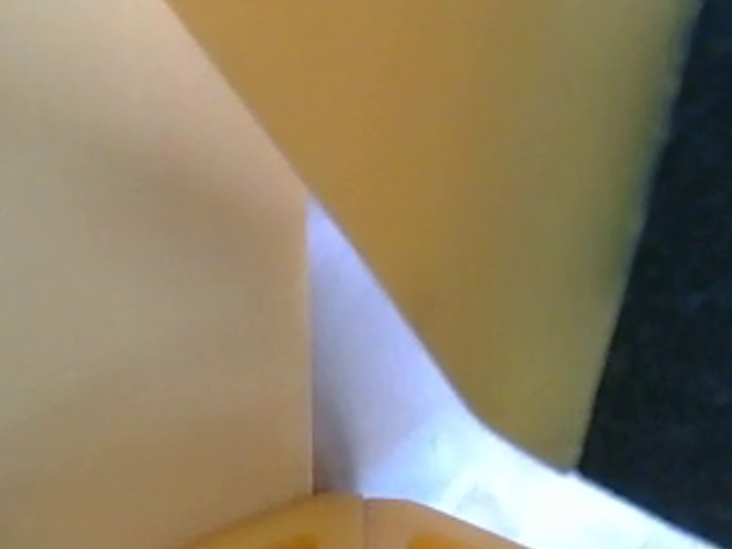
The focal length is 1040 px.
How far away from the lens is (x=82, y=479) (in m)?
0.072

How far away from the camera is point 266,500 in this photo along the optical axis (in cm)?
8.7

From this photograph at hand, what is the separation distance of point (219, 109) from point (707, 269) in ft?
0.144

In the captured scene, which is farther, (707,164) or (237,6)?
(237,6)

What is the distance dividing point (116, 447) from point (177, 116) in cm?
2.4

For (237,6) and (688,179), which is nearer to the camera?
(688,179)

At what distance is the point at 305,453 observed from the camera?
88 mm

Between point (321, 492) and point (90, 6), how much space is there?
0.049 meters

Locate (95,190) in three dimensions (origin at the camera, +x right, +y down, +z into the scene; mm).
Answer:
(-17, -5, 65)

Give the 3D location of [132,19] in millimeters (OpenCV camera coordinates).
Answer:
(-14, -16, 62)

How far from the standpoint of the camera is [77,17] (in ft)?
0.196

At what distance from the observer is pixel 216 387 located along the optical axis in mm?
78

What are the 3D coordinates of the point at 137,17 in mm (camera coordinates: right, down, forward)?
(-14, -16, 63)

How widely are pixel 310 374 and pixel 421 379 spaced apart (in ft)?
0.049

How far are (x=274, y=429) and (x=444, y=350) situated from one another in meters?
0.044

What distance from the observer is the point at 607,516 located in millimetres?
135

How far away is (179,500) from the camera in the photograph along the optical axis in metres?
0.080

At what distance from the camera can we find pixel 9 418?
0.217 feet

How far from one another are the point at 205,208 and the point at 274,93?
0.022 metres

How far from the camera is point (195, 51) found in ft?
0.218
